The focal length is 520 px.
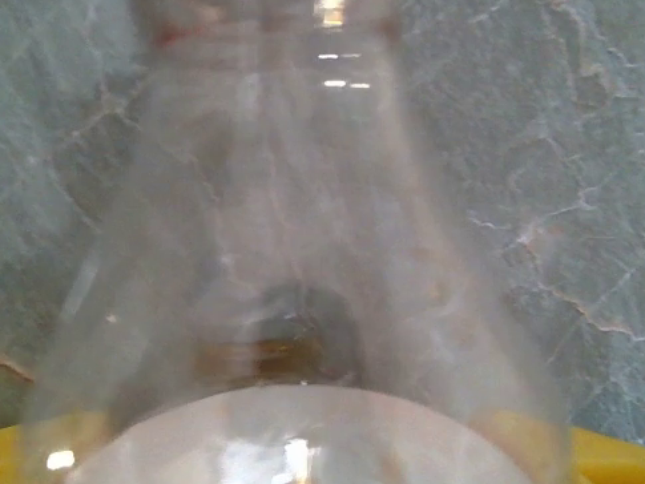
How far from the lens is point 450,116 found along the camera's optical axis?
0.10 meters

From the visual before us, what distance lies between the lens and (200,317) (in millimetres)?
90

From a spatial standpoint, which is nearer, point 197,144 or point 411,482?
point 411,482

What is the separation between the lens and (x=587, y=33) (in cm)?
10.6

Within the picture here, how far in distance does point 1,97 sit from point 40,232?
0.02 m

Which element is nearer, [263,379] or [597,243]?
[263,379]

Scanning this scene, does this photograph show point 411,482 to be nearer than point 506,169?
Yes

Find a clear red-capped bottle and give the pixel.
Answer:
(287, 251)

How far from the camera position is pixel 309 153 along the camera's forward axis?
3.63 inches

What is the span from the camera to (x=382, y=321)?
0.334 feet

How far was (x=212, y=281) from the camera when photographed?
9.0 cm

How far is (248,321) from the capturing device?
3.68 inches

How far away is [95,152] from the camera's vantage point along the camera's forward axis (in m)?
0.08

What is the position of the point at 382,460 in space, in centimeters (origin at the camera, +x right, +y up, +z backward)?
(0.6, -2.4, -5.7)

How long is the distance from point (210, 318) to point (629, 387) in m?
0.10

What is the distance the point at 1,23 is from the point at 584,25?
0.10 meters

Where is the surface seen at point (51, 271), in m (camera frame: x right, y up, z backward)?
(-0.044, -0.005, -0.081)

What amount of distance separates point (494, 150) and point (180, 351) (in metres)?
0.07
